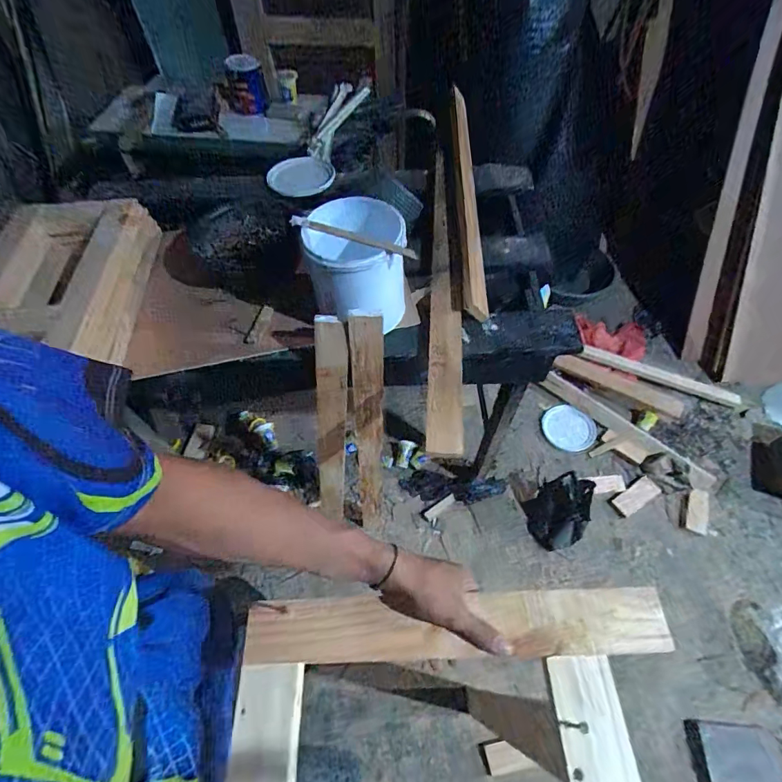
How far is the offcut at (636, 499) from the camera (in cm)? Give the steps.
Opposite edges: (617, 512), (655, 483)
Physical size ≈ 15.4 cm
Size in the image = √((655 − 617)² + (512 − 483)²) = 48 px
Focal length ≈ 430 px
Distance from the camera = focal length × physical size / size in the image = 430 × 15.4 / 48 = 138.0 cm
